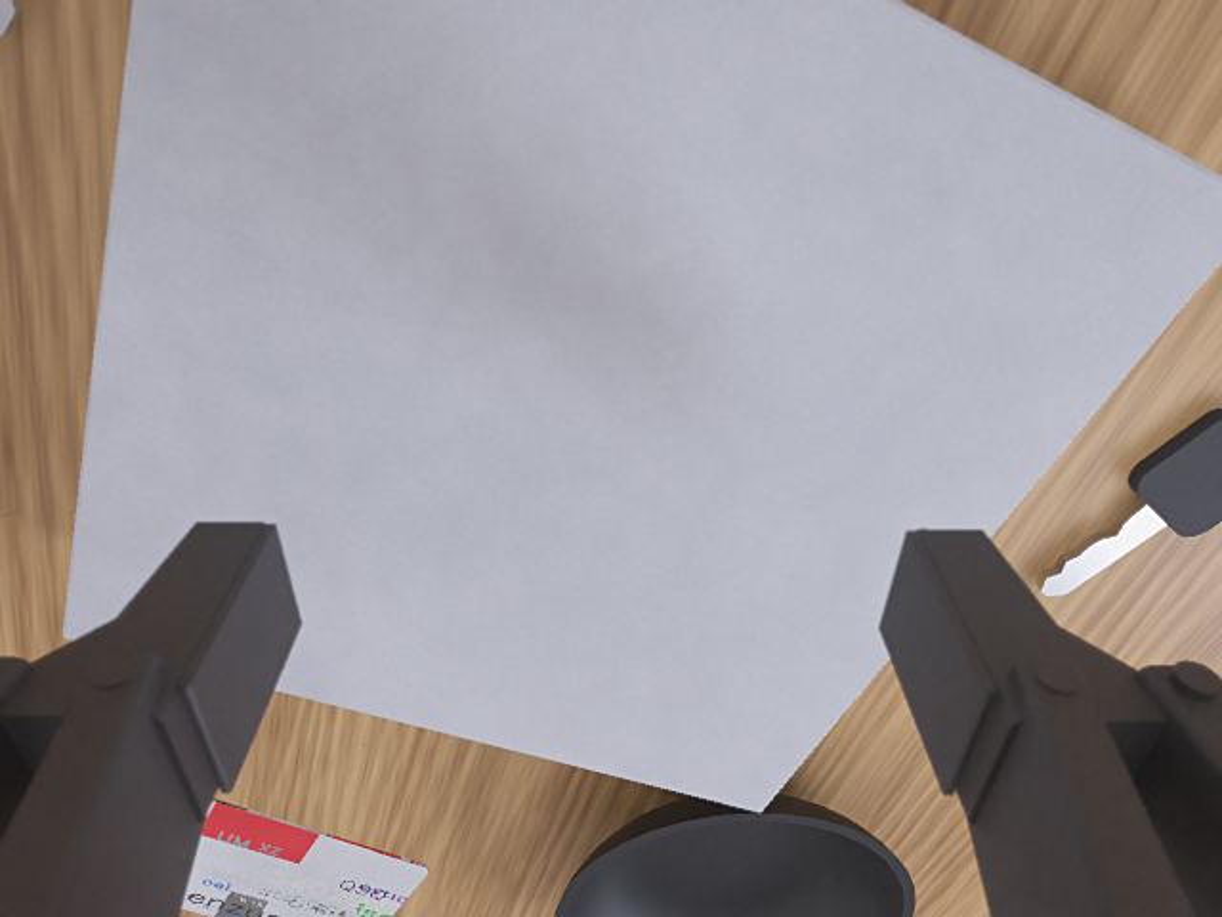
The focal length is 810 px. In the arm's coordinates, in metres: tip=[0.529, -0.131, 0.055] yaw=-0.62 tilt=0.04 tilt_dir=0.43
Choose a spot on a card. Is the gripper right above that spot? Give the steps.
Card: at (291, 870)
Where the gripper would land: (591, 480)
Offset right in the image ≈ -0.084 m
Offset up in the image ≈ -0.149 m
Image right, in the arm's axes = (cos(yaw), sin(yaw)) = (cos(-0.62), sin(-0.62)) = (0.814, -0.581)
Image up, in the arm's axes = (-sin(yaw), cos(yaw)) = (0.581, 0.814)
Move = offset right × image right + offset up × image up = -0.084 × (0.814, -0.581) + (-0.149) × (0.581, 0.814) = (-0.155, -0.072) m
Target = tip + move = (0.529, -0.131) + (-0.155, -0.072) = (0.374, -0.203) m
Distance to move = √((-0.155)² + (-0.072)²) = 0.171 m
Lined up (within 0.02 m)? 0.171 ≥ 0.02, so no
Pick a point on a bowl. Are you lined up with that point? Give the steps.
Bowl: at (739, 866)
Where the gripper would land: (591, 480)
Offset right in the image ≈ 0.043 m
Offset up in the image ≈ -0.145 m
Image right, in the arm's axes = (cos(yaw), sin(yaw)) = (cos(-0.62), sin(-0.62)) = (0.814, -0.581)
Image up, in the arm's axes = (-sin(yaw), cos(yaw)) = (0.581, 0.814)
Move = offset right × image right + offset up × image up = 0.043 × (0.814, -0.581) + (-0.145) × (0.581, 0.814) = (-0.049, -0.143) m
Target = tip + move = (0.529, -0.131) + (-0.049, -0.143) = (0.480, -0.274) m
Distance to move = √((-0.049)² + (-0.143)²) = 0.151 m
Lined up (within 0.02 m)? 0.151 ≥ 0.02, so no
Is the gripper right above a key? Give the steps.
Key: at (1165, 499)
Where the gripper would land: (591, 480)
Offset right in the image ≈ 0.120 m
Offset up in the image ≈ -0.018 m
Image right, in the arm's axes = (cos(yaw), sin(yaw)) = (cos(-0.62), sin(-0.62)) = (0.814, -0.581)
Image up, in the arm's axes = (-sin(yaw), cos(yaw)) = (0.581, 0.814)
Move = offset right × image right + offset up × image up = 0.120 × (0.814, -0.581) + (-0.018) × (0.581, 0.814) = (0.087, -0.084) m
Target = tip + move = (0.529, -0.131) + (0.087, -0.084) = (0.616, -0.215) m
Distance to move = √(0.087² + (-0.084)²) = 0.121 m
Lined up (within 0.02 m)? 0.121 ≥ 0.02, so no
